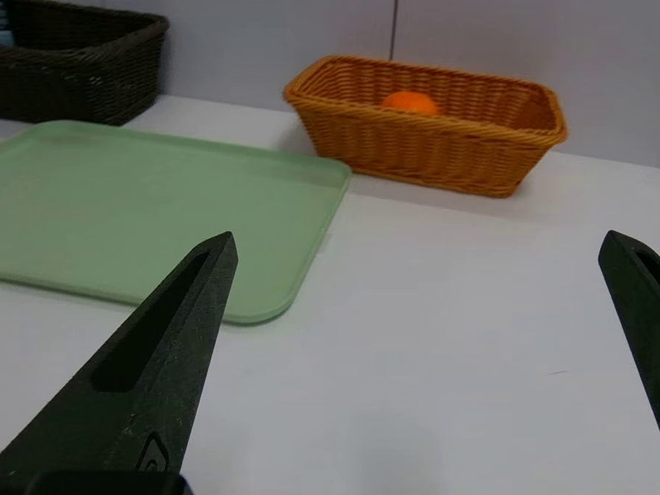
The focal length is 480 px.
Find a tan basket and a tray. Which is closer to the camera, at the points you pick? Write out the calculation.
Tan basket: at (470, 149), depth ~ 47.2 cm
Tray: at (73, 211), depth ~ 42.7 cm
Comparison: 42.7 < 47.2
Answer: tray
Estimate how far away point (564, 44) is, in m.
0.560
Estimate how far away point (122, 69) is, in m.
0.559
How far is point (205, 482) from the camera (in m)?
0.246
